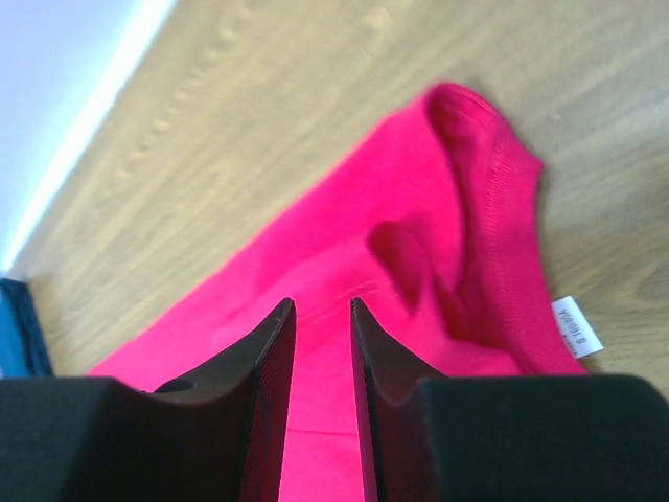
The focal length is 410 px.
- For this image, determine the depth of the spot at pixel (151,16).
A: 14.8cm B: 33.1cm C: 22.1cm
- B
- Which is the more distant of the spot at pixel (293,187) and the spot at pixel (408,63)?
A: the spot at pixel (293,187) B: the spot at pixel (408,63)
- A
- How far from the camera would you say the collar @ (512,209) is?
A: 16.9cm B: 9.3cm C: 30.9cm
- A
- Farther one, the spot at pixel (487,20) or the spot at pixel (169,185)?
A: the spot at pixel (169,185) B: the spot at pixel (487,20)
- A
